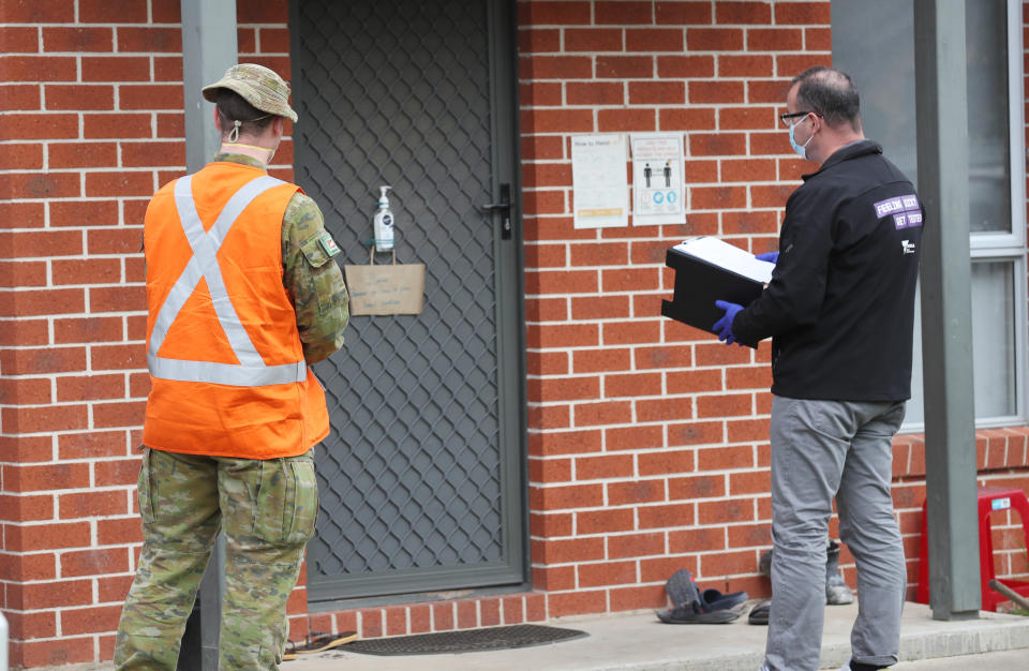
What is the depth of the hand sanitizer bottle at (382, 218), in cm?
1261.7
